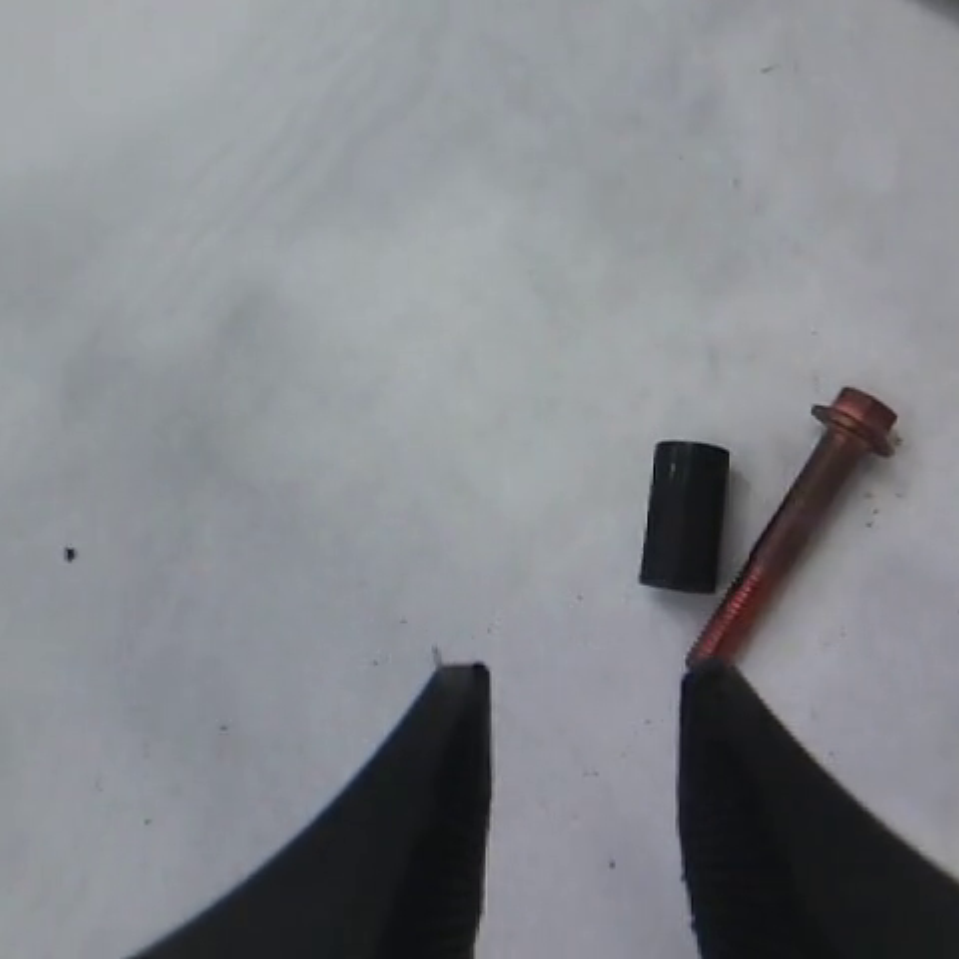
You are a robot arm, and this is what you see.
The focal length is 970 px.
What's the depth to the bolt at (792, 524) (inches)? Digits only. 8.8
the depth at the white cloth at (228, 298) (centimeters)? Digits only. 27.5
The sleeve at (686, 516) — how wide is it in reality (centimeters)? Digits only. 1.8
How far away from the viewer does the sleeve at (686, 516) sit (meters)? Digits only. 0.224
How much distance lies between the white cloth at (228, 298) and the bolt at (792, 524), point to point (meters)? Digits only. 0.167
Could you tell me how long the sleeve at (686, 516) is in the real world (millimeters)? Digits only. 34
